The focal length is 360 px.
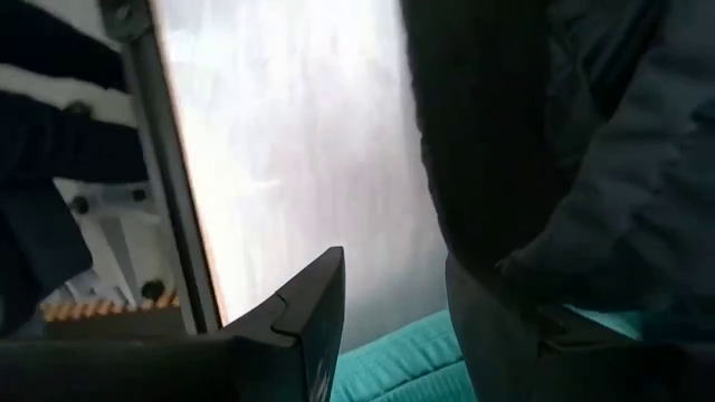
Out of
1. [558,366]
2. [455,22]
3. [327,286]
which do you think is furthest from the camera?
[455,22]

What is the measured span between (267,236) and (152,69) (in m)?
0.09

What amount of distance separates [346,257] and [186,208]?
7.8 centimetres

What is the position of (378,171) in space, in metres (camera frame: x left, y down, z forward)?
(-0.008, -0.013, 0.154)

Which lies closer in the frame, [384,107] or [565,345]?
[565,345]

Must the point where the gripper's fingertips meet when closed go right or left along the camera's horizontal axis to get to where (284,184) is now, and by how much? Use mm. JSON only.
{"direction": "left", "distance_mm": 44}

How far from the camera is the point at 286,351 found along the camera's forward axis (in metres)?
0.05

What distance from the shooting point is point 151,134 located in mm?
164

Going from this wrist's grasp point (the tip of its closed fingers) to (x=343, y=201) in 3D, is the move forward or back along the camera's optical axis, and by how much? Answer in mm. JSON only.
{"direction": "forward", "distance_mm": 50}

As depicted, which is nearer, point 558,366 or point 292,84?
point 558,366

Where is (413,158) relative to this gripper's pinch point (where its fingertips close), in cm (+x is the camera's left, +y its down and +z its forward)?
(-1.2, -3.7, 4.4)

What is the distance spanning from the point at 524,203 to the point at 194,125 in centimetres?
14.8

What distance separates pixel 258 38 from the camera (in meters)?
0.15

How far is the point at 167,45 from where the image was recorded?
0.528ft

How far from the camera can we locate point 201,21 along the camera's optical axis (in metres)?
0.16

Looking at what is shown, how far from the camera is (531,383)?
6.1 cm

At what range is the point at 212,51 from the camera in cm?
15.8

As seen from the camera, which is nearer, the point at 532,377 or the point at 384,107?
the point at 532,377

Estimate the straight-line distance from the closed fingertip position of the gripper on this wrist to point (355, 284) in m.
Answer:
0.06

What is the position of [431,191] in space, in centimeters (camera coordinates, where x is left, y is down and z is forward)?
(-3.1, -0.5, 15.4)

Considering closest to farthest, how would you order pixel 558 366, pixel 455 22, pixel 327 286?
pixel 558 366
pixel 327 286
pixel 455 22

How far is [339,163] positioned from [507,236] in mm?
77

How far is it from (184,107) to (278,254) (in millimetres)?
79

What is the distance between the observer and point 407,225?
6.22 inches

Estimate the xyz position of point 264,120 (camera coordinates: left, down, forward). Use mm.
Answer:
(41, -36, 158)

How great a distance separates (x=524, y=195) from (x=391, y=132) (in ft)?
0.20

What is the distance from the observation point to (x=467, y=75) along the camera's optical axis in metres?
0.14
